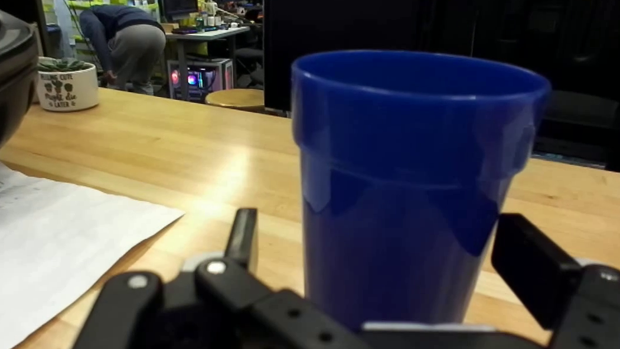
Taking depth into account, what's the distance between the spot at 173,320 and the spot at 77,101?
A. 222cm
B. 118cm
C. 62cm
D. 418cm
C

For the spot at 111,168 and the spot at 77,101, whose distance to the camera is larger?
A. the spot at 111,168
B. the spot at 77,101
B

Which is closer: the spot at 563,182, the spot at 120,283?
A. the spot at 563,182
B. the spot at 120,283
B

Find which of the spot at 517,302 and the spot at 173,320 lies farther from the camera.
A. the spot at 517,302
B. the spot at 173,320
A

